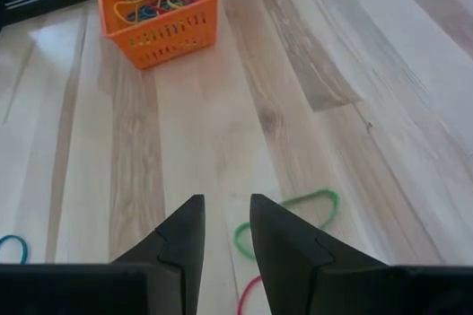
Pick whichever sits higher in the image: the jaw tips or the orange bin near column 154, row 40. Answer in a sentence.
In the image, the orange bin near column 154, row 40 appears higher than the jaw tips.

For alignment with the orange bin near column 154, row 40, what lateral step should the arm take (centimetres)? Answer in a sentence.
The lateral offset of the orange bin near column 154, row 40 from the gripper fingertips is 5.6 centimeters to the left.

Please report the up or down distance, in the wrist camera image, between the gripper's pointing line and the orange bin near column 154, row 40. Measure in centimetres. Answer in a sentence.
From the hand camera's perspective, the orange bin near column 154, row 40 is offset from the gripper centerline by 6.1 centimeters up.

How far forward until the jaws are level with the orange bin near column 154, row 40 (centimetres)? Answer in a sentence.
Looking down the gripper's axis, the fingertips are behind the orange bin near column 154, row 40 by 20.6 centimeters.

